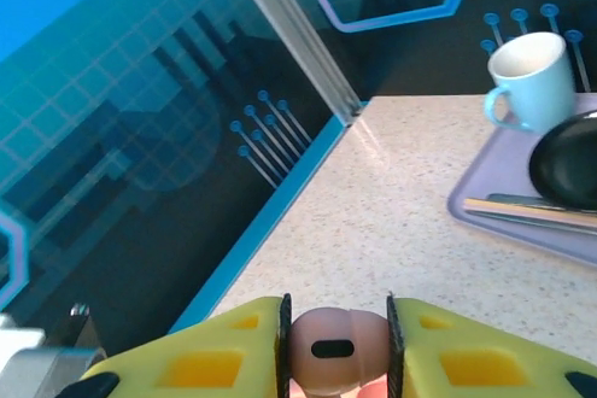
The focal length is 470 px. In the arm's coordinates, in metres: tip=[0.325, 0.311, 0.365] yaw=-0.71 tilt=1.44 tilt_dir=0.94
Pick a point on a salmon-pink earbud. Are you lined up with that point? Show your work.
Salmon-pink earbud: at (333, 345)
Going straight down, the gripper lands at: (339, 323)
Error right in the picture ≈ 0.003 m
Error up in the picture ≈ -0.009 m
Picture right, in the arm's axes = (cos(yaw), sin(yaw)) = (cos(-0.71), sin(-0.71)) = (0.758, -0.652)
Picture up, in the arm's axes = (-sin(yaw), cos(yaw)) = (0.652, 0.758)
Move = error right · picture right + error up · picture up = 0.003 · (0.758, -0.652) + (-0.009) · (0.652, 0.758) = (-0.004, -0.009) m
New position = tip + move = (0.325, 0.311) + (-0.004, -0.009) = (0.321, 0.302) m
Length of the move = √((-0.004)² + (-0.009)²) = 0.010 m
Lined up (within 0.02 m)? 0.010 < 0.02, so yes
